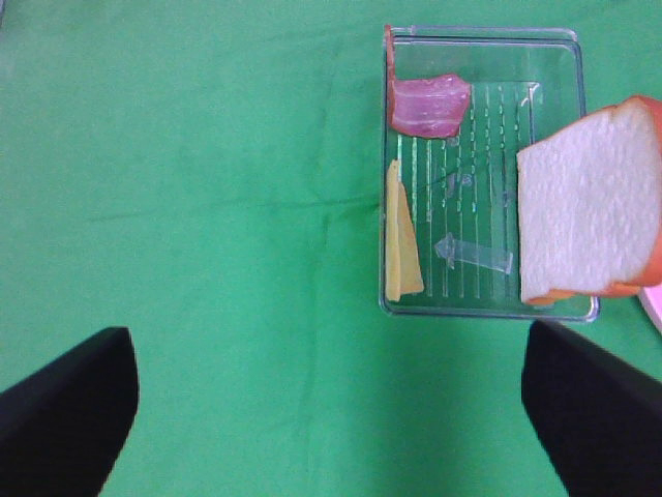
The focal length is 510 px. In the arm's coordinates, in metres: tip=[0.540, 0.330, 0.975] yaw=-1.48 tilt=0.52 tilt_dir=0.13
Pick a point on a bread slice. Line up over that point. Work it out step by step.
Bread slice: at (590, 194)
Spot straight below the gripper: (326, 325)
Error right in the image ≈ 0.147 m
Error up in the image ≈ 0.079 m
Image right, in the arm's axes = (cos(yaw), sin(yaw)) = (cos(-1.48), sin(-1.48)) = (0.091, -0.996)
Image up, in the arm's axes = (-sin(yaw), cos(yaw)) = (0.996, 0.091)
Move = error right × image right + error up × image up = 0.147 × (0.091, -0.996) + 0.079 × (0.996, 0.091) = (0.092, -0.139) m
New position = tip + move = (0.540, 0.330) + (0.092, -0.139) = (0.632, 0.191) m
Distance to move = √(0.092² + (-0.139)²) = 0.167 m
Already lined up (within 0.02 m)? 0.167 ≥ 0.02, so no
